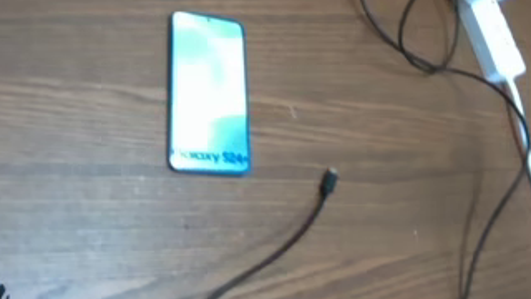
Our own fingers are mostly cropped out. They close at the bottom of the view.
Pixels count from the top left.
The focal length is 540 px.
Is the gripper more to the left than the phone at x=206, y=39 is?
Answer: No
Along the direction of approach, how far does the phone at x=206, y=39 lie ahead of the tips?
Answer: 16.7 inches
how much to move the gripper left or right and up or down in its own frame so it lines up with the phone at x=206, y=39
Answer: Left by 2.1 inches; down by 4.2 inches
